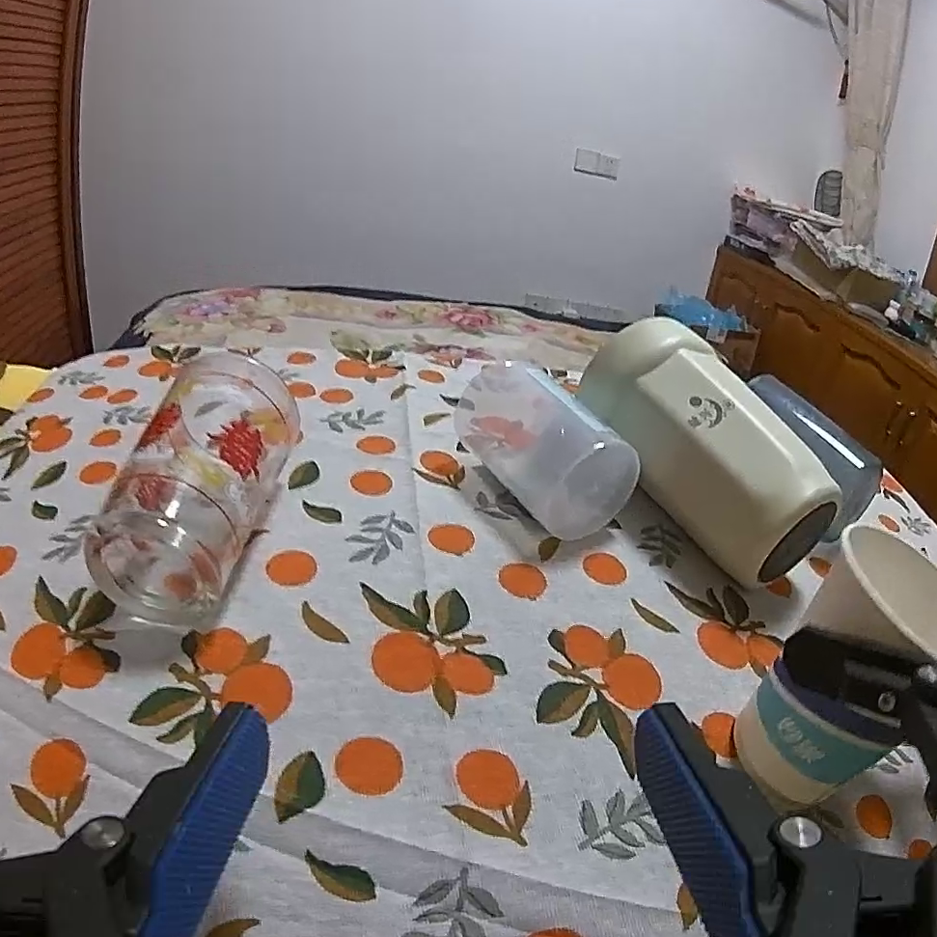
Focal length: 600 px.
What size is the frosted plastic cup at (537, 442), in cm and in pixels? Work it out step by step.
Actual size: about 9.3 cm
Endpoints: (471, 383), (616, 512)
Size in pixels = sqrt((616 - 471)^2 + (512 - 383)^2) = 194 px
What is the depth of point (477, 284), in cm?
203.6
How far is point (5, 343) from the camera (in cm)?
73.9
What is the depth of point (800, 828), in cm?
7.1
